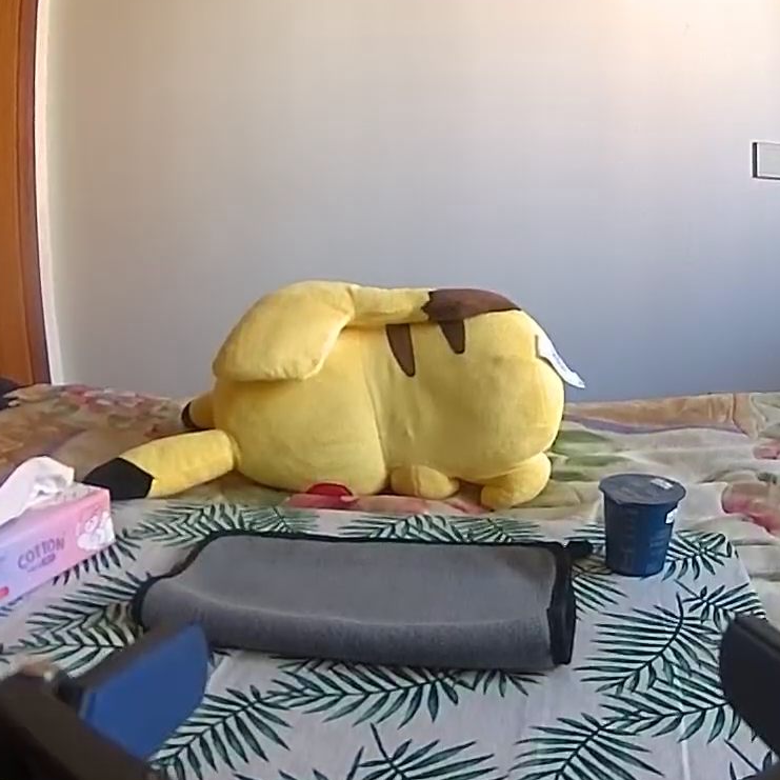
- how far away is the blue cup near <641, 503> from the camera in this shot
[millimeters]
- Roughly 577 mm from the viewpoint.
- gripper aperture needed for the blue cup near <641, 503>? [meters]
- Just about 0.052 m.
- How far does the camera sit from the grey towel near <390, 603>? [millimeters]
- It's roughly 524 mm from the lens.
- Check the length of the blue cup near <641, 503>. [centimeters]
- Roughly 8.0 cm at its longest.
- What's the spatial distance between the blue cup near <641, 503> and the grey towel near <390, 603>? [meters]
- roughly 0.202 m
